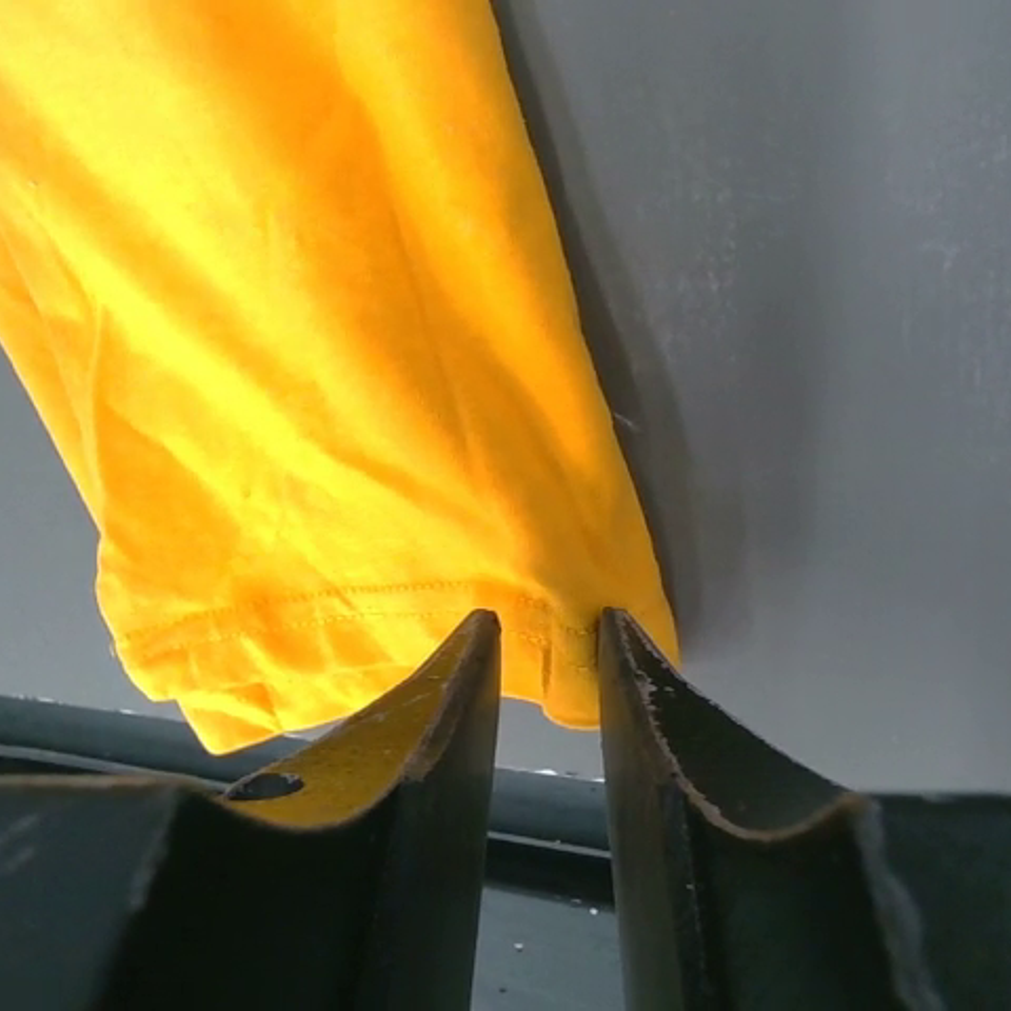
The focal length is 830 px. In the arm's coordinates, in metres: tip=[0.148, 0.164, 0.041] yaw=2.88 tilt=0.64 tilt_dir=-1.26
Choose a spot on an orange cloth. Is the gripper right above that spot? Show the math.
Orange cloth: pixel (247, 230)
Spot straight below the gripper: (573, 595)
Offset right in the image ≈ -0.070 m
Offset up in the image ≈ 0.066 m
Image right, in the arm's axes = (cos(yaw), sin(yaw)) = (cos(2.88), sin(2.88)) = (-0.966, 0.259)
Image up, in the arm's axes = (-sin(yaw), cos(yaw)) = (-0.259, -0.966)
Move = offset right · image right + offset up · image up = -0.070 · (-0.966, 0.259) + 0.066 · (-0.259, -0.966) = (0.051, -0.082) m
Goal = tip + move = (0.148, 0.164) + (0.051, -0.082) = (0.199, 0.082) m
Distance to move = √(0.051² + (-0.082)²) = 0.097 m
Lined up (within 0.02 m)? 0.097 ≥ 0.02, so no
